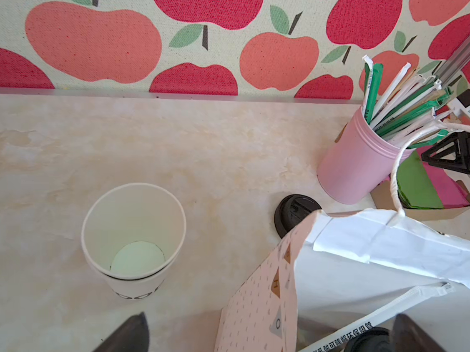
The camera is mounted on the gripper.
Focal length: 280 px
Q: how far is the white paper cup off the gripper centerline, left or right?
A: 0.155 meters to the left
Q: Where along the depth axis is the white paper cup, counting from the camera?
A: 0.323 meters
